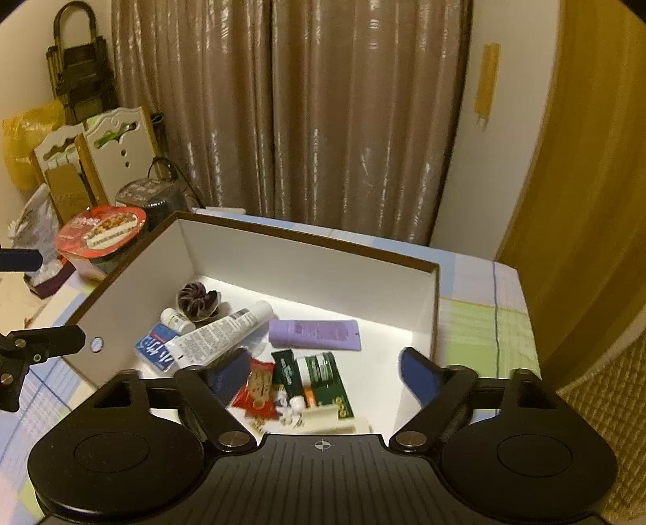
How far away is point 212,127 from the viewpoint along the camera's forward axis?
1.31 meters

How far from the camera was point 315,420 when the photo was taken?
26.1 cm

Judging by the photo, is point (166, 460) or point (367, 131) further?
point (367, 131)

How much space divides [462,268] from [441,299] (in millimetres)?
91

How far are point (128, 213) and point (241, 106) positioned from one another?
1.11m

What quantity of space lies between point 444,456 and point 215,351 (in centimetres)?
29.1

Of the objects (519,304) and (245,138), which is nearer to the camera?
(519,304)

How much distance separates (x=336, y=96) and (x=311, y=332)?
117.1 centimetres

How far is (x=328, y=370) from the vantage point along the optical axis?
0.31 m

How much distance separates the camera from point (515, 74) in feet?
1.35

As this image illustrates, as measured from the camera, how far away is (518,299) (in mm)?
414

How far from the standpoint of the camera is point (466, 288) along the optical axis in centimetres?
43.2

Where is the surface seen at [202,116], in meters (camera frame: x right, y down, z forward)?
(-0.609, -0.828, 1.285)

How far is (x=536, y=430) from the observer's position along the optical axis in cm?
5.0

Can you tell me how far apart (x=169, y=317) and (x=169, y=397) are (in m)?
0.31

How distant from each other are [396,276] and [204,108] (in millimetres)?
1431

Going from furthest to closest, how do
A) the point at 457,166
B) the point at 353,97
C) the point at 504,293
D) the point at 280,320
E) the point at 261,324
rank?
1. the point at 353,97
2. the point at 457,166
3. the point at 504,293
4. the point at 280,320
5. the point at 261,324

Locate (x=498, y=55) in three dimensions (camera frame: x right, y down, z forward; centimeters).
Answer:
(43.2, -54.8, 48.9)

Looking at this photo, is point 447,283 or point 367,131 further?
point 367,131

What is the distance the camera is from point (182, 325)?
340 mm

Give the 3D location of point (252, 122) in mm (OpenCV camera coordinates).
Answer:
(-331, -745, 1266)

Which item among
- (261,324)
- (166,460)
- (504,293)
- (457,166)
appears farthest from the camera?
(457,166)

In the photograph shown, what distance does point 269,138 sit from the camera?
130.7cm
